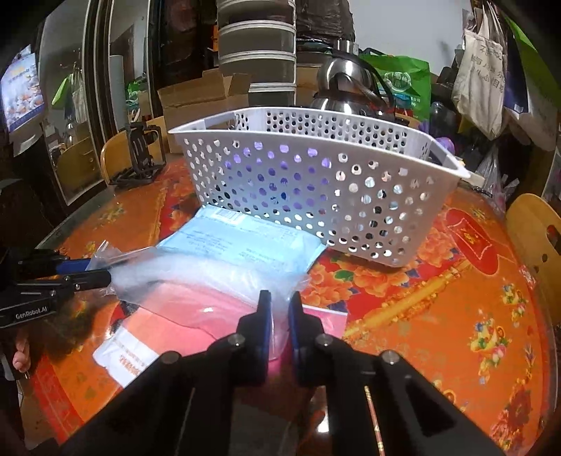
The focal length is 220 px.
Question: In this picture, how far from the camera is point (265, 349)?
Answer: 7.7 centimeters

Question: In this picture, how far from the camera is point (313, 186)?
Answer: 16.9 centimeters

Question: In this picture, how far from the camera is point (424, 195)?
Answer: 13.2 centimeters

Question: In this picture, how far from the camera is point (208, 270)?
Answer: 15.8 centimeters

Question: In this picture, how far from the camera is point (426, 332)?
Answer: 14.7 centimeters

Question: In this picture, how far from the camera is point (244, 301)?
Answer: 14.0 centimeters

